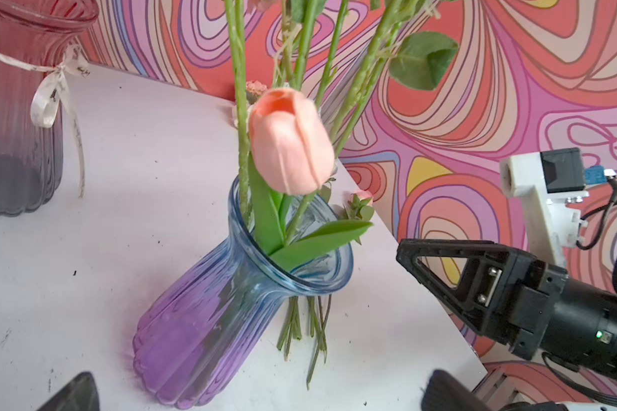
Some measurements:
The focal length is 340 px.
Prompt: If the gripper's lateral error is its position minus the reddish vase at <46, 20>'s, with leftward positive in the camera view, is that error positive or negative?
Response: negative

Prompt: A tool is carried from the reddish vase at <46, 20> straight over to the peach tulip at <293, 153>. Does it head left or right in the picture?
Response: right

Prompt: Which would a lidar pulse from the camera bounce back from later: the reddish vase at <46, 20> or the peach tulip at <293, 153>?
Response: the reddish vase

